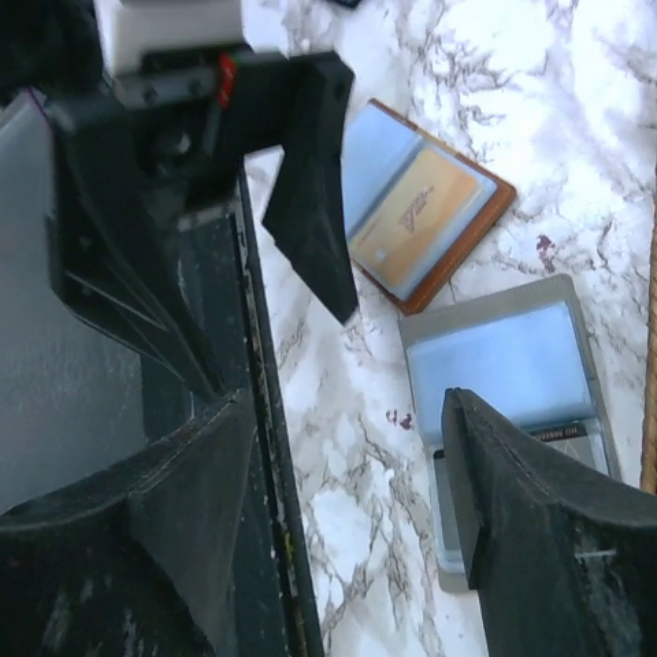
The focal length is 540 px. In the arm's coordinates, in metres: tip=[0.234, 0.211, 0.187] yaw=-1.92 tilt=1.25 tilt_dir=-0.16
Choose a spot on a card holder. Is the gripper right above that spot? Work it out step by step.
Card holder: at (422, 227)
Going straight down, the gripper lands at: (524, 454)
Error right in the picture ≈ -0.047 m
Error up in the picture ≈ 0.146 m
Picture right, in the arm's axes = (cos(yaw), sin(yaw)) = (cos(-1.92), sin(-1.92)) = (-0.342, -0.940)
Picture up, in the arm's axes = (-sin(yaw), cos(yaw)) = (0.940, -0.342)
Move = error right × picture right + error up × picture up = -0.047 × (-0.342, -0.940) + 0.146 × (0.940, -0.342) = (0.153, -0.006) m
Goal = tip + move = (0.234, 0.211) + (0.153, -0.006) = (0.387, 0.205) m
Length of the move = √(0.153² + (-0.006)²) = 0.153 m
Lined up (within 0.02 m)? 0.153 ≥ 0.02, so no
